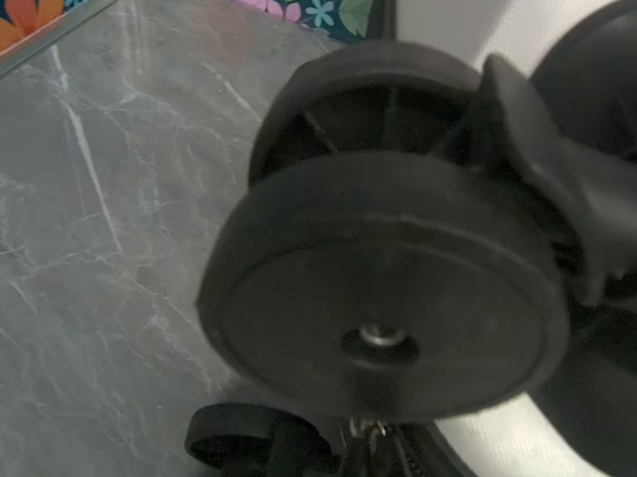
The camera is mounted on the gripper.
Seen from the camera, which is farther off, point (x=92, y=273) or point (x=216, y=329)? Point (x=92, y=273).
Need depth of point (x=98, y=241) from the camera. 29.6 centimetres.
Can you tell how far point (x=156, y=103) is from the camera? 38.1 centimetres.
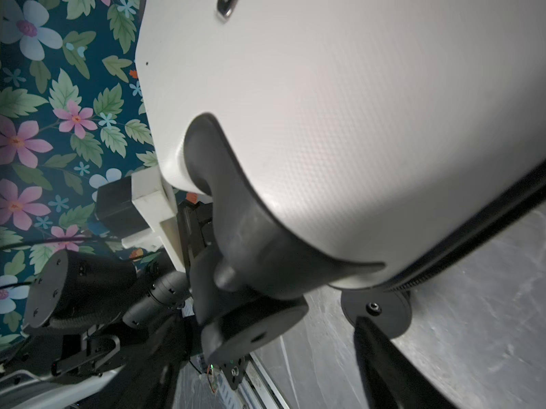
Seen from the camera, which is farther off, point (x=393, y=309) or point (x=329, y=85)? Point (x=393, y=309).
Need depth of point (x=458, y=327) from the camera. 20.2 centimetres.
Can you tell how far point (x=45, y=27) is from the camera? 39.4 centimetres.
